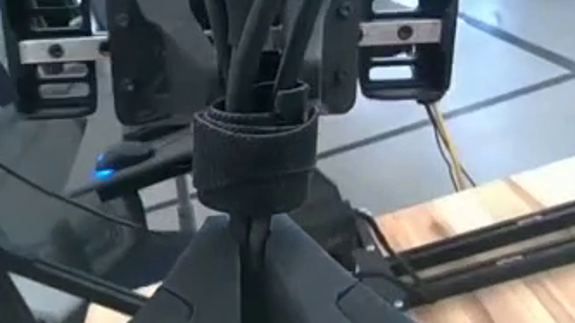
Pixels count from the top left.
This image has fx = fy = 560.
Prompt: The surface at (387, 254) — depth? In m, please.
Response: Roughly 0.700 metres

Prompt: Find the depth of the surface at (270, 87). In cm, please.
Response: Roughly 9.7 centimetres

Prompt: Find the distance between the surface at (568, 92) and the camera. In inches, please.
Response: Roughly 107.4 inches

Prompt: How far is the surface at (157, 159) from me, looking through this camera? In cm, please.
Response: Roughly 105.7 centimetres

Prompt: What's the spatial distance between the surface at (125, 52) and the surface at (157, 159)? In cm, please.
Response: Roughly 87.2 centimetres

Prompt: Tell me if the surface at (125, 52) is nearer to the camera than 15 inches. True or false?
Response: True

